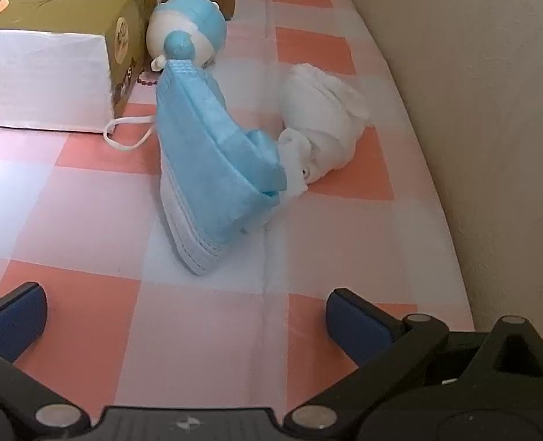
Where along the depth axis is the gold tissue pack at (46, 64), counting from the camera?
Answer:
170 millimeters
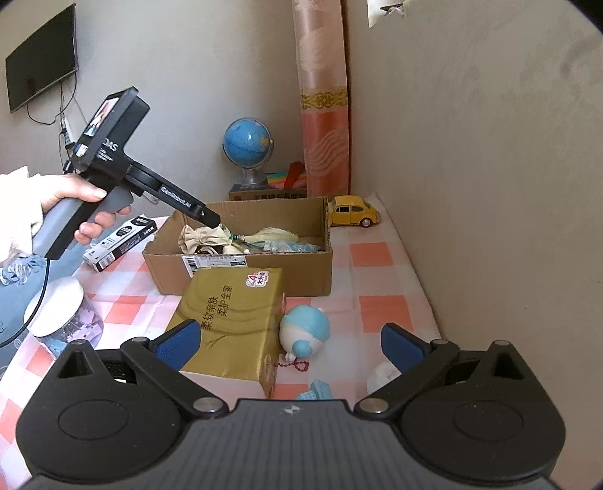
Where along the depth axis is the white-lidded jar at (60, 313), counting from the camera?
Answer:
237 millimeters
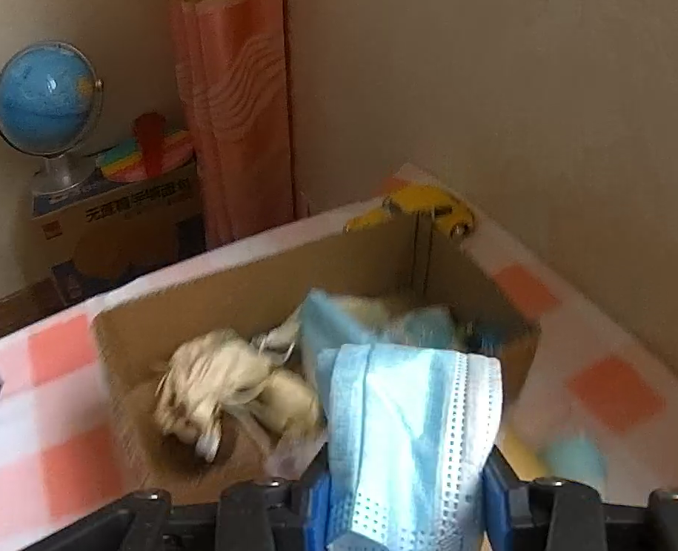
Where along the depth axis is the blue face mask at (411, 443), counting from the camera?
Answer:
124 millimeters
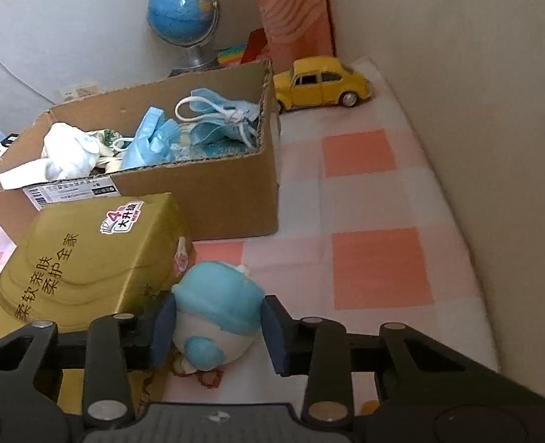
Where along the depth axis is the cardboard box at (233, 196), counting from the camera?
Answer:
213 millimeters
